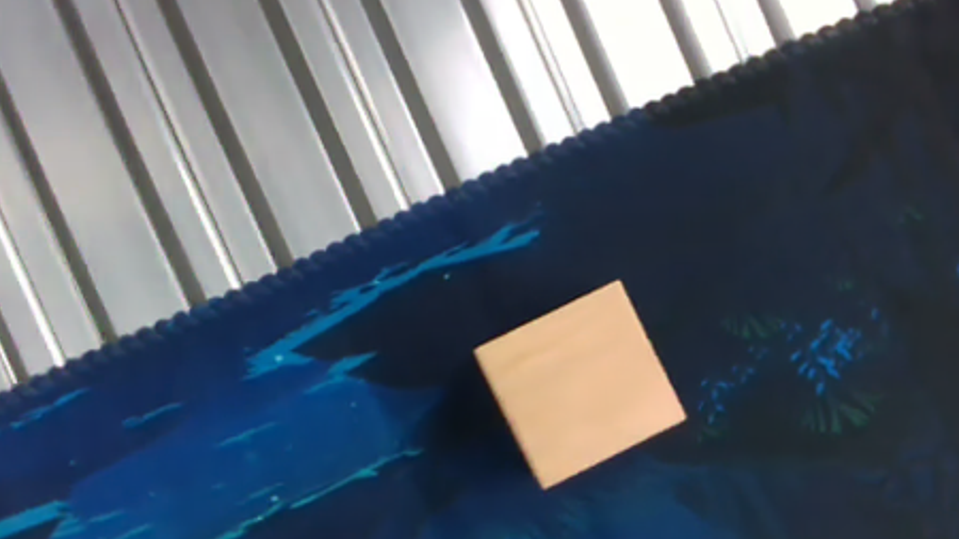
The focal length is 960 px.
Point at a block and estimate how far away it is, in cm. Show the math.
Pixel: (580, 384)
Endpoints: (505, 421), (653, 349)
Size in pixels = sqrt((653 - 505)^2 + (421 - 349)^2) = 165 px
Physical size ≈ 6.2 cm
Depth = focal length * physical size / size in pixels = 960 * 6.2 / 165 = 36.1 cm
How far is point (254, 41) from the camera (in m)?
0.420
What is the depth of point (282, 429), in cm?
41.5
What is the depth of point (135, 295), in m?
0.414
